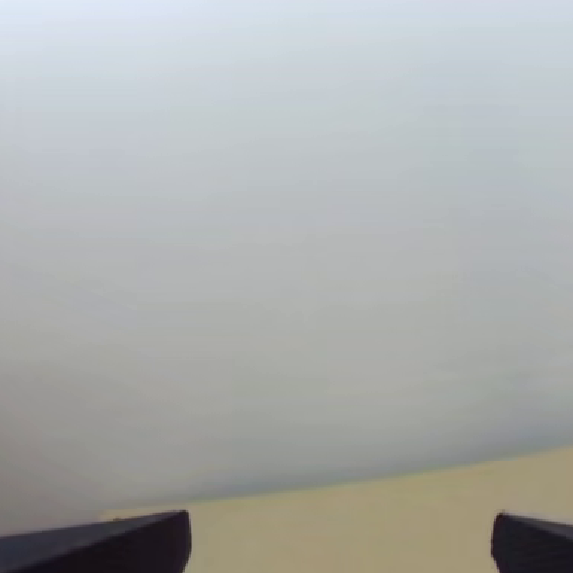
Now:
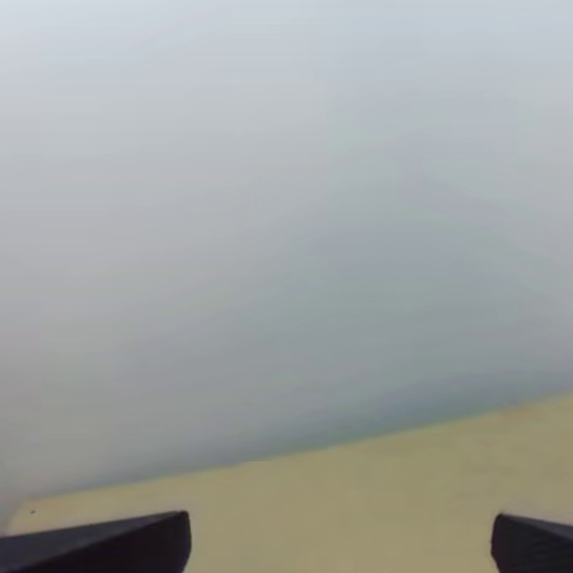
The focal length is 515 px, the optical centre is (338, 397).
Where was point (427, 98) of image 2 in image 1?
[498, 123]
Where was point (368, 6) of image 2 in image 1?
[441, 39]
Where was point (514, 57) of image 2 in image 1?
out of view
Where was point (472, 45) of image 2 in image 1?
[536, 75]
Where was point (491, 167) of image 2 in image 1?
[560, 187]
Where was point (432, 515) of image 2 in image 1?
hidden
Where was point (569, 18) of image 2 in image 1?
out of view
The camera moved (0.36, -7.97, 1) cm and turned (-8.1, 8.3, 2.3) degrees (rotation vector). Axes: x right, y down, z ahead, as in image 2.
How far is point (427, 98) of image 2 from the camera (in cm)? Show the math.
In image 1: (498, 123)
Lens distortion: too large to triangulate
Estimated depth ≈ 48.6 cm
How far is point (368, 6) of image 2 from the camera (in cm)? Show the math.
In image 1: (441, 39)
Lens distortion: too large to triangulate
Estimated depth ≈ 43.0 cm
